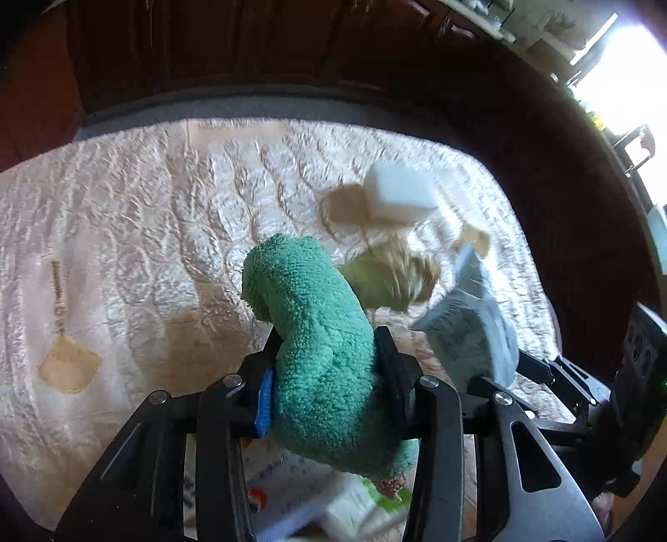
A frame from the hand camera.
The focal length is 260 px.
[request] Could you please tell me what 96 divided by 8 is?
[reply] It is 12.
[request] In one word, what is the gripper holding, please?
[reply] Cloth
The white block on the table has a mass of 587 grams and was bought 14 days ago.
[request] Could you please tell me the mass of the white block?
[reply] The white block has a mass of 587 grams.
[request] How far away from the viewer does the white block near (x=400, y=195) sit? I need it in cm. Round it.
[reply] 19 centimetres
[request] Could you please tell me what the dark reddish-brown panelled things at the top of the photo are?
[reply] They appear to be wooden cabinets.
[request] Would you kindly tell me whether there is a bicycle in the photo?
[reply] No, there isn't.
